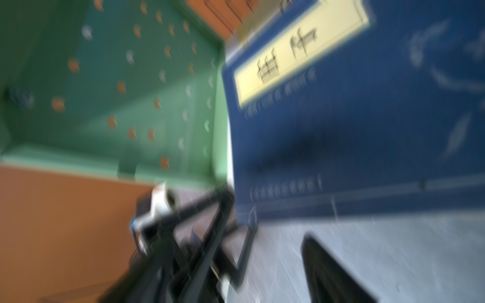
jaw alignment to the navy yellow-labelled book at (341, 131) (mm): right 54; up 55
